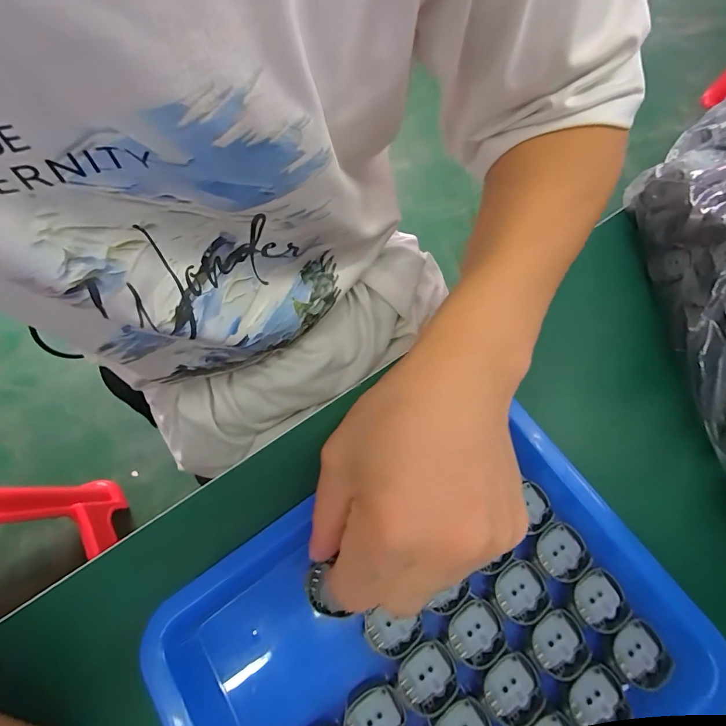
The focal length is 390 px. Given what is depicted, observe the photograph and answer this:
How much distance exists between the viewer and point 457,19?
0.19 m

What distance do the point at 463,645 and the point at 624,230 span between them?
29.9 cm

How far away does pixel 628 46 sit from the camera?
0.675ft

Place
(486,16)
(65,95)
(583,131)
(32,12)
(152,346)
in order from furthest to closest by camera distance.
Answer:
(152,346), (583,131), (486,16), (65,95), (32,12)

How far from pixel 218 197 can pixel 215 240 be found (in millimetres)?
40

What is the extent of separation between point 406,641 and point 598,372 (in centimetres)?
23.1

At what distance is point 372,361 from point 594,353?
0.18 meters

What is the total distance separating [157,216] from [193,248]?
0.099 ft

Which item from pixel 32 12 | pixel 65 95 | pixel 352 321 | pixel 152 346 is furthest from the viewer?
pixel 352 321

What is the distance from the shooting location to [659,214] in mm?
268

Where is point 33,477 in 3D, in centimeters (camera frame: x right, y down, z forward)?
(-73.4, 25.6, 87.4)

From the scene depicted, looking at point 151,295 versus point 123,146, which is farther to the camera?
point 151,295

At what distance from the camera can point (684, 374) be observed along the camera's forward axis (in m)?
0.24

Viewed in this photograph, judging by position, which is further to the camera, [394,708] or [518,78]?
[518,78]

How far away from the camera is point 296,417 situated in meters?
0.38

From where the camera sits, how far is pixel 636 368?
0.902ft

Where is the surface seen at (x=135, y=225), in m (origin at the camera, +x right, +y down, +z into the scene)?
(-0.118, -0.071, 0.203)

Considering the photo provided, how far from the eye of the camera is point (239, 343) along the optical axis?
0.27m

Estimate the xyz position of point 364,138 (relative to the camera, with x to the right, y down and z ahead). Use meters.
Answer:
(0.001, -0.143, 0.251)

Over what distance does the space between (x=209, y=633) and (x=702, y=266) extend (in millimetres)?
346

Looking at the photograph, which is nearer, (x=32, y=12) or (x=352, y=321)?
(x=32, y=12)

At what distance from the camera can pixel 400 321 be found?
1.253 ft

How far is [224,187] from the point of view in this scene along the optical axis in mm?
191
